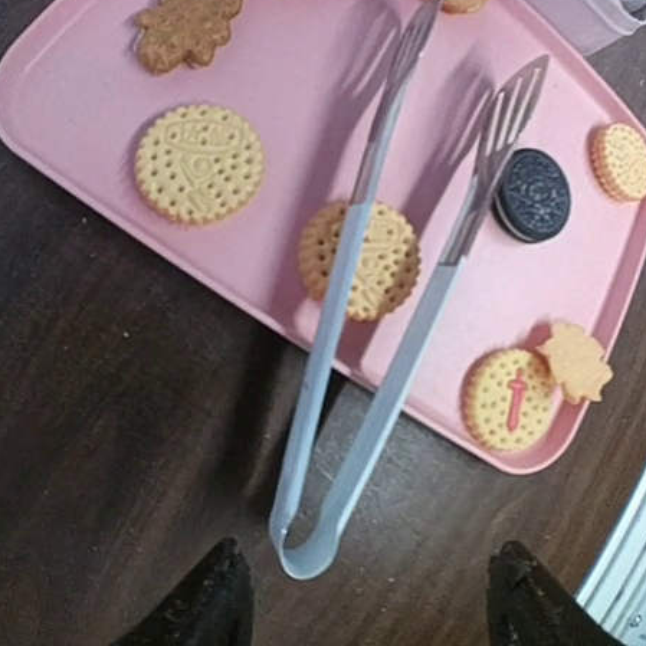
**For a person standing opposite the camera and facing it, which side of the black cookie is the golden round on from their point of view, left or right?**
right

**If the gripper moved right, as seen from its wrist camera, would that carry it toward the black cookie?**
yes

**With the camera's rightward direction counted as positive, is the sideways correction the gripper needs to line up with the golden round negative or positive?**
negative

